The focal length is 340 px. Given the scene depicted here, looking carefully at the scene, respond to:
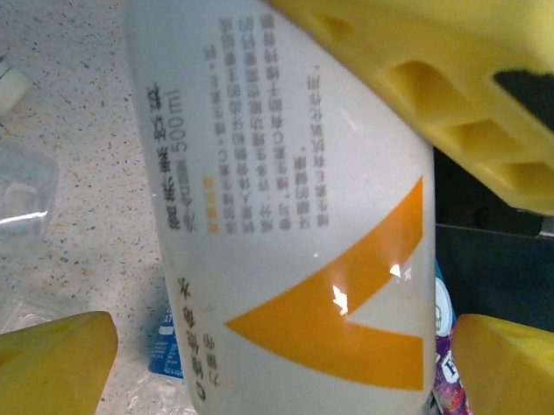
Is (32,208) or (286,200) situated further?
(32,208)

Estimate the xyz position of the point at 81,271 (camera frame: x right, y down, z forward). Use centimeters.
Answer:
(-13.4, 4.4, 23.3)

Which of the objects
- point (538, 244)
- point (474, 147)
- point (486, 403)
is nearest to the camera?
point (474, 147)

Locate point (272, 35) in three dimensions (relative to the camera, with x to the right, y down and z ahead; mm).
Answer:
(-1, -25, 50)

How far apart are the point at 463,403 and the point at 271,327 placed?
0.57 m

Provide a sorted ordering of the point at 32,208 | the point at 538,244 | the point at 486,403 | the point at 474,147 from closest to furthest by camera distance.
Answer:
the point at 474,147
the point at 486,403
the point at 32,208
the point at 538,244

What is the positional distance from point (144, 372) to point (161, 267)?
7.6cm

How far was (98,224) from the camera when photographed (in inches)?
9.72

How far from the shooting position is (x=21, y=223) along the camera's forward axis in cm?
21.6

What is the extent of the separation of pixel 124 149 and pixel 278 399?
10.10 inches

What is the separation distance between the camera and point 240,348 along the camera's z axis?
6.2cm

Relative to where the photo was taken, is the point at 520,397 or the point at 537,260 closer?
the point at 520,397

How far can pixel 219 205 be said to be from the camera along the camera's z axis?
0.186 feet

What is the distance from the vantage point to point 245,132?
5.3cm

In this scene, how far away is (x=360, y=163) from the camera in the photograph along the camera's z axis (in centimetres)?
5.6

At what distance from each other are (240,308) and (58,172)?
0.23m

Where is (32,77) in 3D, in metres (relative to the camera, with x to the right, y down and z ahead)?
(-0.173, -0.092, 0.240)

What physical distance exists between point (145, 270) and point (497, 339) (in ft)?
0.79

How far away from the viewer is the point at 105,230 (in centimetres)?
24.9

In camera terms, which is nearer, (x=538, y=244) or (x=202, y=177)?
(x=202, y=177)

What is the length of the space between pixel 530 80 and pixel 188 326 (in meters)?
0.07

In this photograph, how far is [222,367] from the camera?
2.57 inches

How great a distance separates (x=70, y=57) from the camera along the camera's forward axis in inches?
10.25
